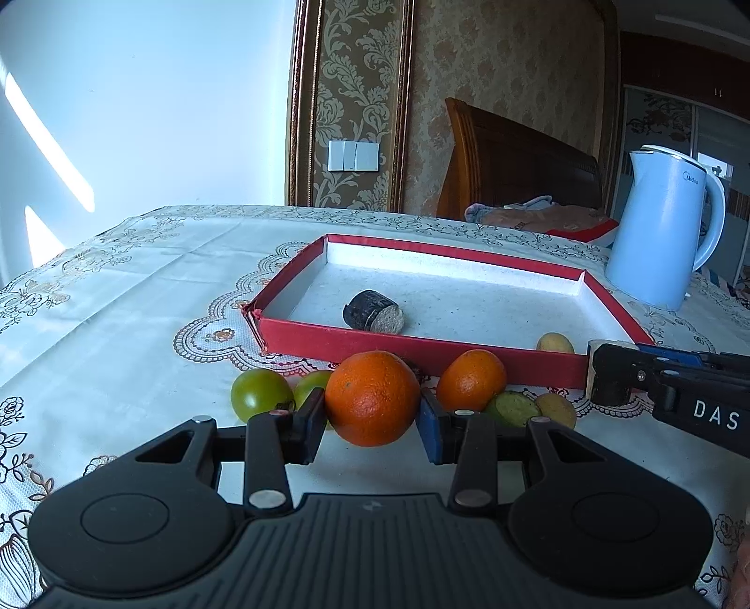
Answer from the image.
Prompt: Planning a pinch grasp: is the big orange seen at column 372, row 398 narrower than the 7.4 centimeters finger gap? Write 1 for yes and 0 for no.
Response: 1

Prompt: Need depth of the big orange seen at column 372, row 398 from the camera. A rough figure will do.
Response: 0.13 meters

